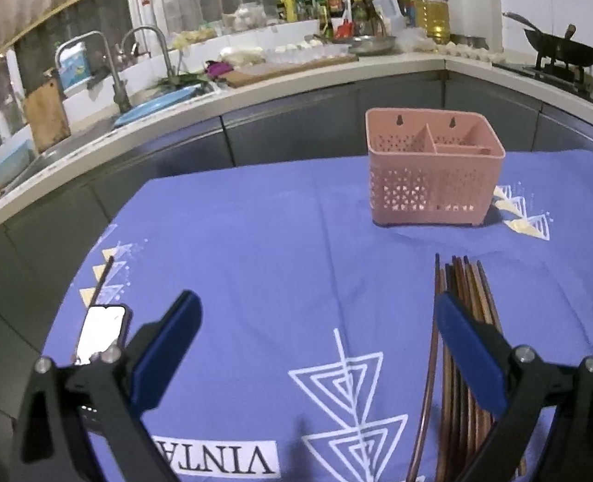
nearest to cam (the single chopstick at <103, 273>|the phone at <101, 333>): The phone.
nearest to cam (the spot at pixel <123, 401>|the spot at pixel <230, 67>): The spot at pixel <123, 401>.
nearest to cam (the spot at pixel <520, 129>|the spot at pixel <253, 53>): The spot at pixel <520, 129>.
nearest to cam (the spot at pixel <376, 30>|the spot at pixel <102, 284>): The spot at pixel <102, 284>.
